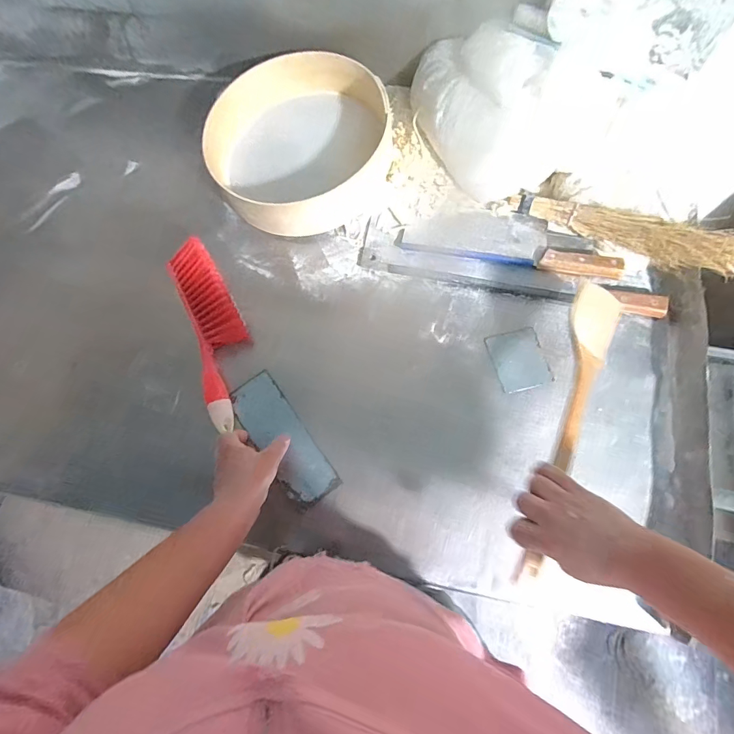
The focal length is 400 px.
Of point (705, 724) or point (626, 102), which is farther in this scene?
point (705, 724)

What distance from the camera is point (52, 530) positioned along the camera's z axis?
1317mm

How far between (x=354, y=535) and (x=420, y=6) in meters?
0.77

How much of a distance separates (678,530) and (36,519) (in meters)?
1.68

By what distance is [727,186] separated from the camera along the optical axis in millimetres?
862

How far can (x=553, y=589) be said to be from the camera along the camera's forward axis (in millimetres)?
1224

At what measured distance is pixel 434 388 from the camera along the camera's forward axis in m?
0.58

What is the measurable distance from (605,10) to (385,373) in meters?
0.56

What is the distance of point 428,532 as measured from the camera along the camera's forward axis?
53.5 cm

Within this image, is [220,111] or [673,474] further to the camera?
[220,111]

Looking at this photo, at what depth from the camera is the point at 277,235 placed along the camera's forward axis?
0.66 meters

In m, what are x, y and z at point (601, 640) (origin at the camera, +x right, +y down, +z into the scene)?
(0.722, 0.840, 1.240)

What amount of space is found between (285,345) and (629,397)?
0.51 metres

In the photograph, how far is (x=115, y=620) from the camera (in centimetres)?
32.2

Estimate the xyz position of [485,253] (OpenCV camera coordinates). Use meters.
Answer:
(0.186, -0.177, 0.630)

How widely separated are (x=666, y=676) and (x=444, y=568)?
1238mm

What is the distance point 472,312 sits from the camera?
0.61 m

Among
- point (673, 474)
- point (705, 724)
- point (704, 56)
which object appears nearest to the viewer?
point (673, 474)

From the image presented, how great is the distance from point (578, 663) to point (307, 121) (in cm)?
162.9

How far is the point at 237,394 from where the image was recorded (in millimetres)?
586

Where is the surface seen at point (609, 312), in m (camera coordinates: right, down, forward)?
(0.320, -0.072, 0.532)

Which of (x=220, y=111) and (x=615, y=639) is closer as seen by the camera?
(x=220, y=111)

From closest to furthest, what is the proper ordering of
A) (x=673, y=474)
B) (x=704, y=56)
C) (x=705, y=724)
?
(x=673, y=474), (x=704, y=56), (x=705, y=724)
